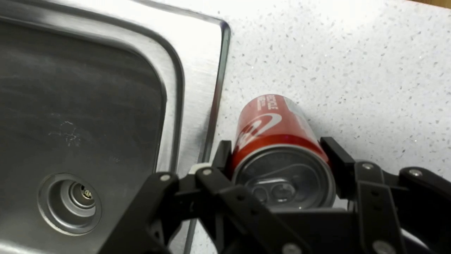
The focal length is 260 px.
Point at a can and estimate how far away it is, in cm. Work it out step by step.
Pixel: (279, 161)
Edges: (232, 157), (321, 148)
Apparent span = sqrt((321 - 232)**2 + (157 - 148)**2) = 89 px
Real span ~ 4.8 cm
Distance = focal length * real span / apparent span = 260 * 4.8 / 89 = 14.0 cm
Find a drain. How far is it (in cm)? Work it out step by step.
Pixel: (68, 197)
Edges: (41, 187), (97, 222)
Apparent span = sqrt((97 - 41)**2 + (222 - 187)**2) = 66 px
Real span ~ 11.4 cm
Distance = focal length * real span / apparent span = 260 * 11.4 / 66 = 44.9 cm
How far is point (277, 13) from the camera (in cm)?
20.8
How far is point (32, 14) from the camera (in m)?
0.232
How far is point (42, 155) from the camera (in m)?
0.416
